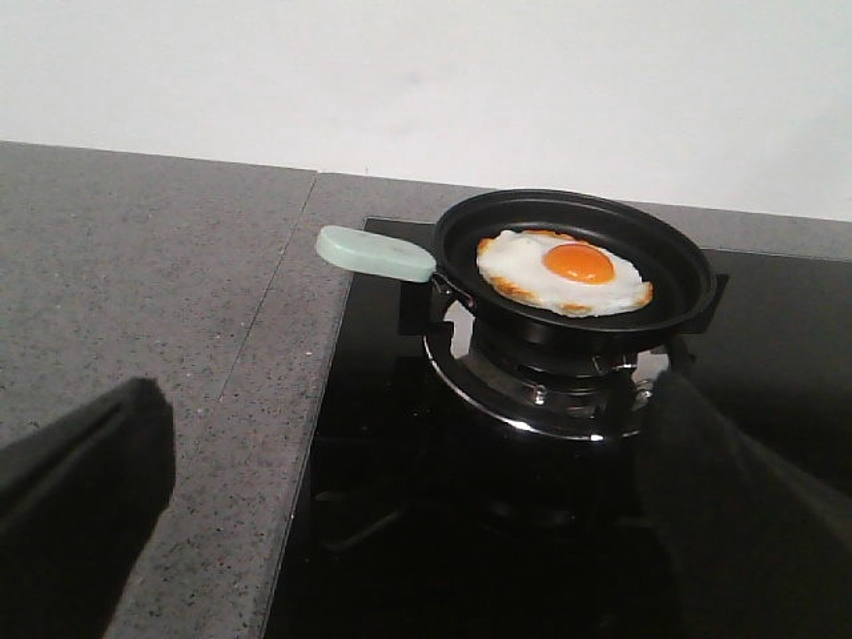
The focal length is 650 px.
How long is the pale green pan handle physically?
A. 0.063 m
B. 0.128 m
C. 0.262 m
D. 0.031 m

A. 0.063 m

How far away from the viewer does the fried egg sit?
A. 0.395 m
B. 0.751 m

A. 0.395 m

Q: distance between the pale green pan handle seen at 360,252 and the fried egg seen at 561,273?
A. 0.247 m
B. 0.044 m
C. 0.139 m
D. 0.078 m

C. 0.139 m

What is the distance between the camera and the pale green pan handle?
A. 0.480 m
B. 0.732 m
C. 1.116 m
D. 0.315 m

D. 0.315 m

